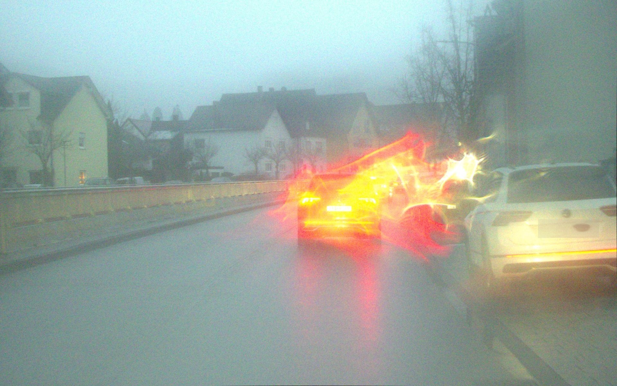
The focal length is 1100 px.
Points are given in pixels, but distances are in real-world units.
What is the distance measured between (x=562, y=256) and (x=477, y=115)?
12304 mm

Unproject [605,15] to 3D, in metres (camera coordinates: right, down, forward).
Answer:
(8.90, -5.13, 32.78)

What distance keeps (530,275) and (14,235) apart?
9.30 meters

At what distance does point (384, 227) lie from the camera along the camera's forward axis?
22660 millimetres

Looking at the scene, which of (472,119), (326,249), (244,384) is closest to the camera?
(244,384)

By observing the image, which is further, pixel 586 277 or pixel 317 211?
pixel 317 211

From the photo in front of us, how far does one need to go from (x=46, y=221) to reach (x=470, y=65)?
10135 mm

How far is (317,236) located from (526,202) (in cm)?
987

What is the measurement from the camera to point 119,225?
2635 centimetres

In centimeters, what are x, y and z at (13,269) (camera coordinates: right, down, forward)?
(-437, 119, 1642)

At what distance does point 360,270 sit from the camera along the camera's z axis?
2261 cm

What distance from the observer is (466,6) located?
81.4 ft

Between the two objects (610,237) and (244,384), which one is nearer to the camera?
(244,384)

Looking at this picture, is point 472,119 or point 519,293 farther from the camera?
point 472,119

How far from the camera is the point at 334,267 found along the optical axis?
2257cm

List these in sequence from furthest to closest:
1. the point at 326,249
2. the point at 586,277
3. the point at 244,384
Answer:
the point at 326,249 > the point at 586,277 > the point at 244,384

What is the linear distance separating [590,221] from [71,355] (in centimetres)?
652

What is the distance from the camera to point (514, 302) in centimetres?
1308

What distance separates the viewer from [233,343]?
1004cm

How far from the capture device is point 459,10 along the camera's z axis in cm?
2487

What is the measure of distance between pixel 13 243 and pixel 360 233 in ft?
23.9

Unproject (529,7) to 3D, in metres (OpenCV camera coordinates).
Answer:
(7.33, -5.91, 36.15)

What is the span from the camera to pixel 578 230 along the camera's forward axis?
12.9 m
